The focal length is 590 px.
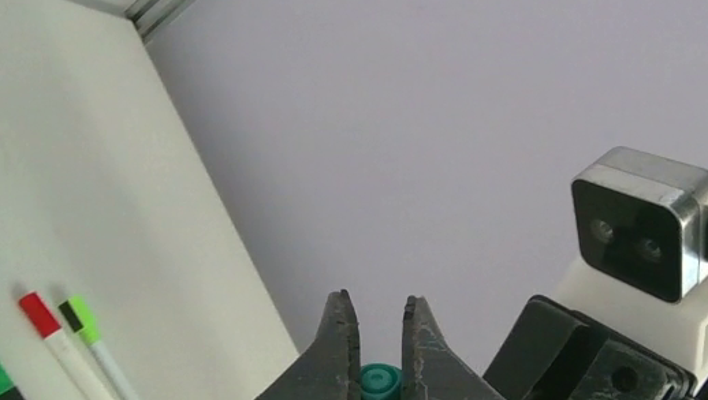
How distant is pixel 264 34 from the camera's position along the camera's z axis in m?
0.72

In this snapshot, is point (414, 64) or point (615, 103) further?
point (414, 64)

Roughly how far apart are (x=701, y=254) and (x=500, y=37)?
453mm

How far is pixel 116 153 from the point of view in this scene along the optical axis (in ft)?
1.79

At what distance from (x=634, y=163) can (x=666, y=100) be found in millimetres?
390

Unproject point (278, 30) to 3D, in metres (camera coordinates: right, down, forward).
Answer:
(-0.088, -0.198, 0.714)

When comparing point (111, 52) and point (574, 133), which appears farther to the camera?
point (111, 52)

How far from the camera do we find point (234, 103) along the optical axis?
2.415 feet

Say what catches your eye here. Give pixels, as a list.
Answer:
- teal cap (380,392)

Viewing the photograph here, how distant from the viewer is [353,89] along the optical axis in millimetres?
673

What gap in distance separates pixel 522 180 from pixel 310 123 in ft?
0.83

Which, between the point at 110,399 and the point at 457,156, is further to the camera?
the point at 457,156

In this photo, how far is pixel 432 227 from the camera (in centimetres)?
63.1

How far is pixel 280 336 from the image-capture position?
59.9 centimetres

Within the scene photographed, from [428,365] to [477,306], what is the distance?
53.4cm

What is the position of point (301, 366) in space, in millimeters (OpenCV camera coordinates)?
(-9, 28, 98)

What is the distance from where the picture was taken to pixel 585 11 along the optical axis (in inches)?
22.50

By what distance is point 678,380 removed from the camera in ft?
0.63
